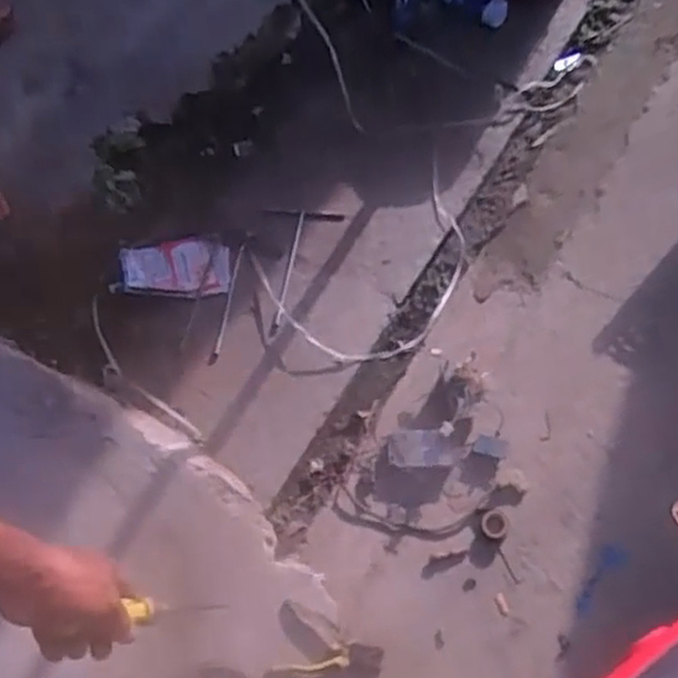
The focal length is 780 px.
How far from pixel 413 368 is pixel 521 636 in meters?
0.540

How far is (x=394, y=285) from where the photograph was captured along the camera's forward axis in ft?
5.352

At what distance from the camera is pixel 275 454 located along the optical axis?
1490 mm

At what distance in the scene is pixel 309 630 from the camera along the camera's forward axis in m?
1.289

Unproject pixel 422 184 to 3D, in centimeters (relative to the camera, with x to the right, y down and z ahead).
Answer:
(20.0, -35.8, 186.2)

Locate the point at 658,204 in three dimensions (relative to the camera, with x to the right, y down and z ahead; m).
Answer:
(0.680, -0.280, 1.655)

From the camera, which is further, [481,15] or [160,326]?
[481,15]

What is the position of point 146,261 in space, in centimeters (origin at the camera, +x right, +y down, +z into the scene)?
(-40.8, -16.0, 168.4)

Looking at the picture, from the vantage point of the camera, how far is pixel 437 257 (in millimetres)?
1670

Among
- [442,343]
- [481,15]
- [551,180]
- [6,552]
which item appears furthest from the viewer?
[481,15]

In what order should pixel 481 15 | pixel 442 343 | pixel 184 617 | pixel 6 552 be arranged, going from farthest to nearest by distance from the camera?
1. pixel 481 15
2. pixel 442 343
3. pixel 184 617
4. pixel 6 552

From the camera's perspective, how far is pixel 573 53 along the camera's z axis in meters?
1.989

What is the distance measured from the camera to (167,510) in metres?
1.325

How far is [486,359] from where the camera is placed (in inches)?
60.64

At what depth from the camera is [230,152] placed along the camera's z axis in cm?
185.6

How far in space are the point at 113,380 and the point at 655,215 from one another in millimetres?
1174

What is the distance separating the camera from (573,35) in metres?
2.028

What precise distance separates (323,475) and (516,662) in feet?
1.553

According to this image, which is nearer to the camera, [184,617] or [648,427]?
[184,617]

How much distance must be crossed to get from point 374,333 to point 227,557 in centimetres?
53.9

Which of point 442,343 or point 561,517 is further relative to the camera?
point 442,343

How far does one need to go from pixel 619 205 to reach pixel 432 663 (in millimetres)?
1033

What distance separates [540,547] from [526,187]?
801mm
